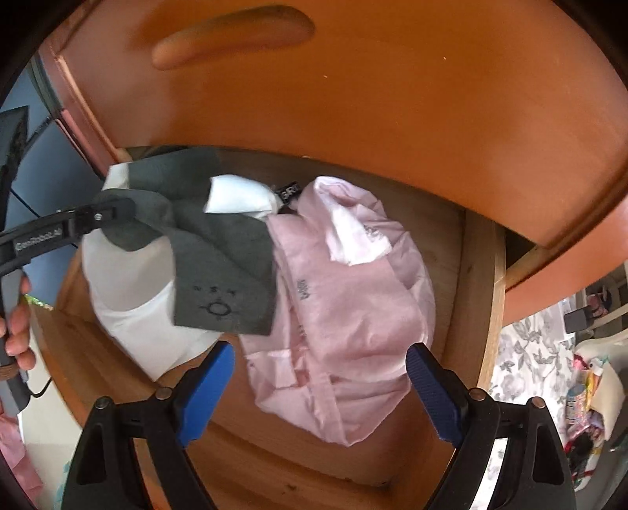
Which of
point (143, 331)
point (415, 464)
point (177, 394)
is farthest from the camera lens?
point (143, 331)

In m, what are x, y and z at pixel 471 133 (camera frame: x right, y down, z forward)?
(0.060, -0.056, 0.068)

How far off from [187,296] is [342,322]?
0.119 m

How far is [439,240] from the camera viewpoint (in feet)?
0.685

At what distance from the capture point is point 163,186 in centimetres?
17.3

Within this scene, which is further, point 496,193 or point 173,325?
point 173,325

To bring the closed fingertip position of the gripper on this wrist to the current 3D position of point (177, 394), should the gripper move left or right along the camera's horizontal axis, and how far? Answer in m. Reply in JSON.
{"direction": "left", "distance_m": 0.051}

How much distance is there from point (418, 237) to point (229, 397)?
216 millimetres

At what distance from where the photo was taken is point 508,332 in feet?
1.054

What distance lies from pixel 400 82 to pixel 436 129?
0.080 ft

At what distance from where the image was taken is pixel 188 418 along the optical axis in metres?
0.062

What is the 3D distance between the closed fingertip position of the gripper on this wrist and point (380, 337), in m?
0.041

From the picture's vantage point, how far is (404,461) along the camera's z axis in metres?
0.133

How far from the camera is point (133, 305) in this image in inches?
6.30

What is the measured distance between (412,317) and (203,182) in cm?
20.4

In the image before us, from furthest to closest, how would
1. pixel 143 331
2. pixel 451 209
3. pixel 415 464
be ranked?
pixel 451 209 > pixel 143 331 > pixel 415 464

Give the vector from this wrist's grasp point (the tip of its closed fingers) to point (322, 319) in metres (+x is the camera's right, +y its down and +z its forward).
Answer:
(0.002, -0.008, 0.030)

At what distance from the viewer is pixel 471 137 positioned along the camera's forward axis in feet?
0.225

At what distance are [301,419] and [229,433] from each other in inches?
2.48

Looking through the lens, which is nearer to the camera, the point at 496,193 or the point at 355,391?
the point at 496,193

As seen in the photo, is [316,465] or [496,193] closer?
[496,193]

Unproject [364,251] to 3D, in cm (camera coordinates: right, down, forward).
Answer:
(3.1, -1.6, 15.8)

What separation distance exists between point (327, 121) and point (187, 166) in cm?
16.3

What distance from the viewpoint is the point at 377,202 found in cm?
19.7

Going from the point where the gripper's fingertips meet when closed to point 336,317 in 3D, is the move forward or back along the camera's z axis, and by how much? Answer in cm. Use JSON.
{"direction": "forward", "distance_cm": 2.8}

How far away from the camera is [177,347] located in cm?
16.7

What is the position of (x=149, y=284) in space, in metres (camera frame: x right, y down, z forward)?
(-0.147, 0.007, 0.174)
